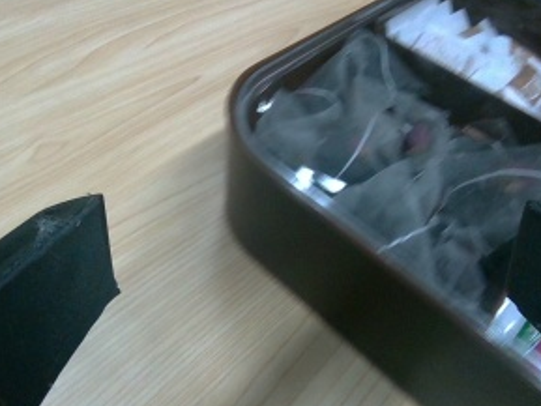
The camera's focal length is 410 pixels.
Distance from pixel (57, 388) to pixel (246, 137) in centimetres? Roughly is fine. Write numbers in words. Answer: Twelve centimetres.
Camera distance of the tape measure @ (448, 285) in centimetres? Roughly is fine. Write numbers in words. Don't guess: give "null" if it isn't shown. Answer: null
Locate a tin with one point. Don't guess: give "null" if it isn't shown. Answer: (315, 246)
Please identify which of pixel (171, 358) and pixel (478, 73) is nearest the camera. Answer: Pixel (171, 358).
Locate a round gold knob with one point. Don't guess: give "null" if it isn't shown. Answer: null
